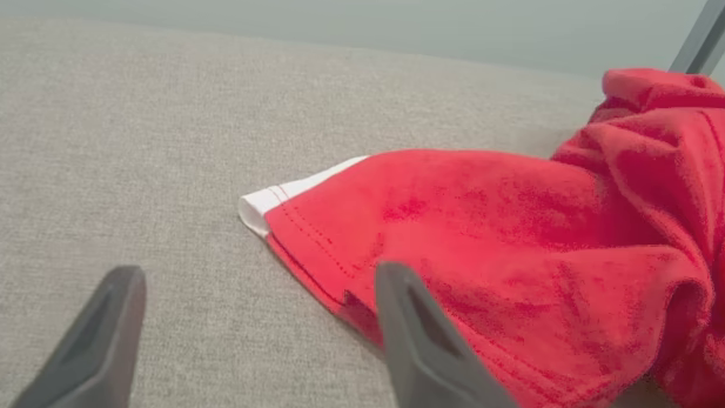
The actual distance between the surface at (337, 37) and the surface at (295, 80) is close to 39.0 cm.
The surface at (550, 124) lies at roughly 37.8 cm from the camera.
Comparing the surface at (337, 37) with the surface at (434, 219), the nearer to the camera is the surface at (434, 219).
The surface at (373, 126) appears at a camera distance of 32.8 cm.
